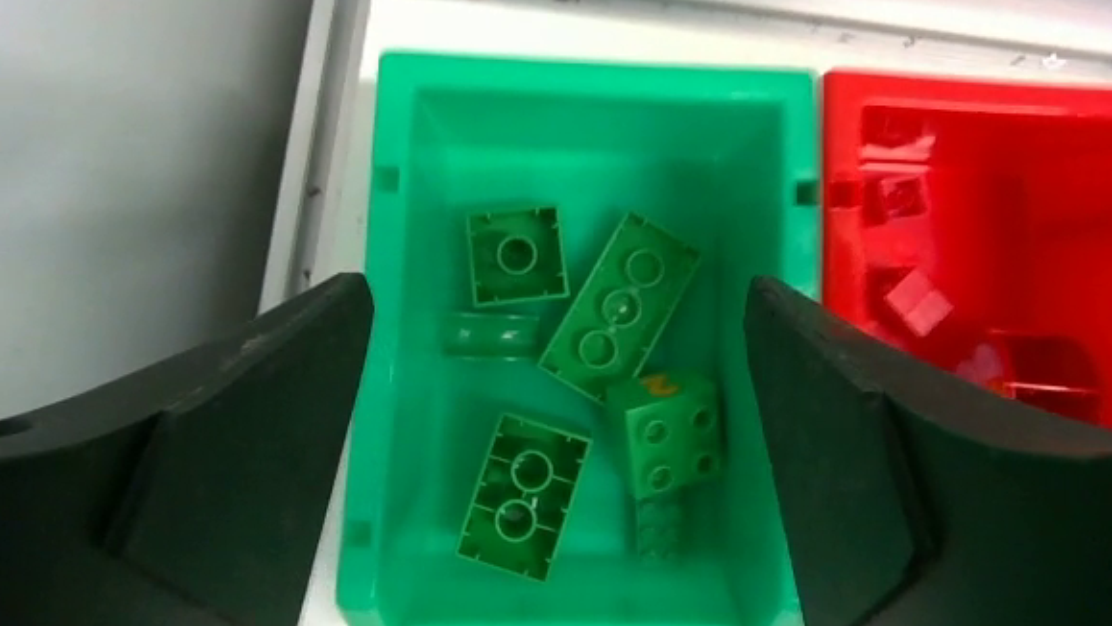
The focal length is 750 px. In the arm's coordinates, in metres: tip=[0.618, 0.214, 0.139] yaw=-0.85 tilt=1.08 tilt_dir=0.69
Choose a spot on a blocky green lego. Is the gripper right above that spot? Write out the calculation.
Blocky green lego: at (532, 465)
Going straight down, the gripper lands at: (553, 318)
Error right in the picture ≈ -0.006 m
Error up in the picture ≈ -0.048 m
Picture right, in the arm's axes = (cos(yaw), sin(yaw)) = (cos(-0.85), sin(-0.85)) = (0.660, -0.751)
Picture up, in the arm's axes = (-sin(yaw), cos(yaw)) = (0.751, 0.660)
Move = error right · picture right + error up · picture up = -0.006 · (0.660, -0.751) + (-0.048) · (0.751, 0.660) = (-0.040, -0.027) m
New position = tip + move = (0.618, 0.214) + (-0.040, -0.027) = (0.578, 0.187) m
Distance to move = √((-0.040)² + (-0.027)²) = 0.048 m
Lined up (within 0.02 m)? 0.048 ≥ 0.02, so no
